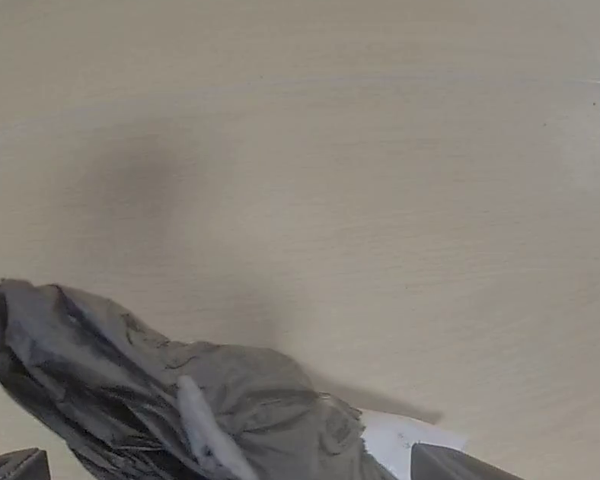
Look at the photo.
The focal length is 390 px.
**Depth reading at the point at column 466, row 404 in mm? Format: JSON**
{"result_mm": 228}

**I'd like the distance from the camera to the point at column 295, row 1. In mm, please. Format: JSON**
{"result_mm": 315}

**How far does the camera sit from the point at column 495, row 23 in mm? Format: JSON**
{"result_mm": 345}

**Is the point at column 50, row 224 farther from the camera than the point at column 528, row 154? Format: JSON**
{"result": false}

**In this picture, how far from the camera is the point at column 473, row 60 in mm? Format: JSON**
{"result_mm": 321}

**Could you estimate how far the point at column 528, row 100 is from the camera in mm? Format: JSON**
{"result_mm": 316}

